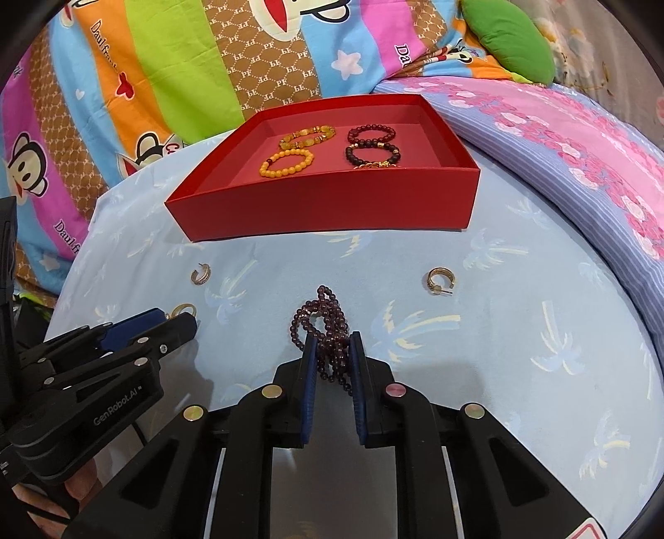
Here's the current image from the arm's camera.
The point at [333, 227] — depth? (in inches) Roughly is fine.
=> From the lens, the point at [333, 227] is about 7 in away.
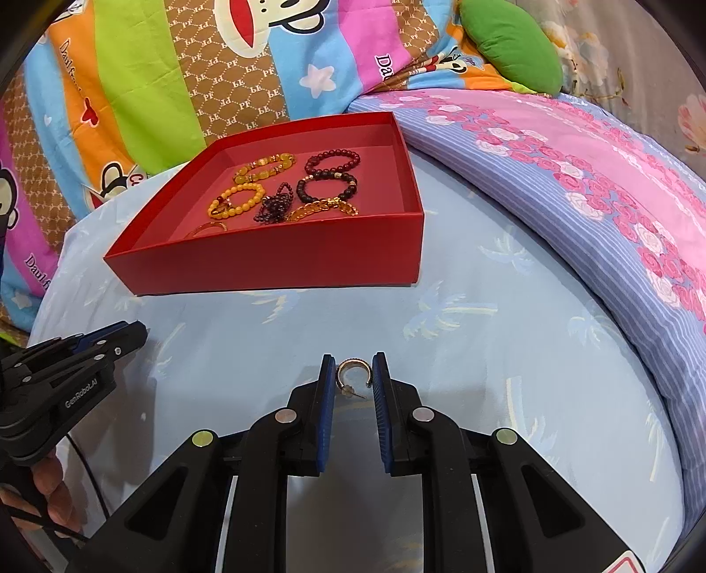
The point at [290, 492] — depth? (in inches) Roughly is fine.
=> From the lens, the point at [290, 492] is about 4 in away.
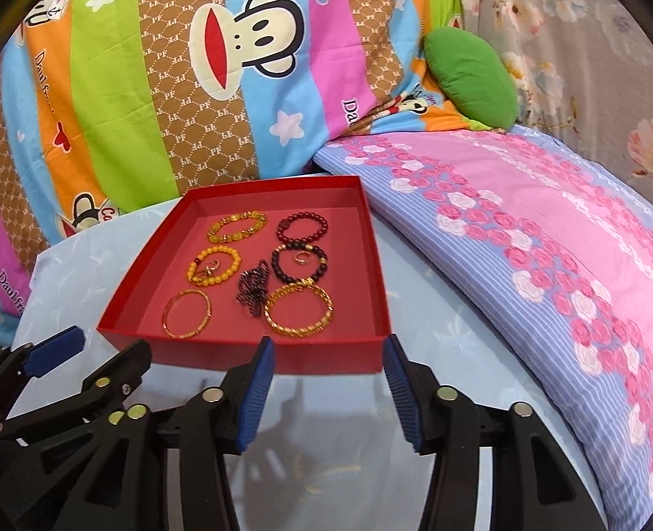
The point at [520, 193] — depth? (in inches) Roughly is fine.
=> From the lens, the point at [520, 193] is about 12 in away.
